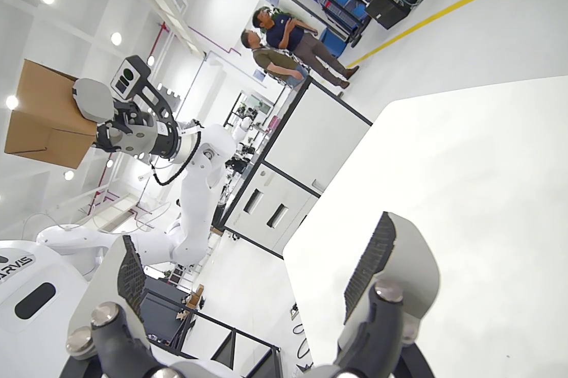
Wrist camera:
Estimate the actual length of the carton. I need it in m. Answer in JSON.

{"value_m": 0.112}

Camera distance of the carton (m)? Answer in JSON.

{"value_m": 0.265}

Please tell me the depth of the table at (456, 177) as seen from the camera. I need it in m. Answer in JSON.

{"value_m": 0.391}

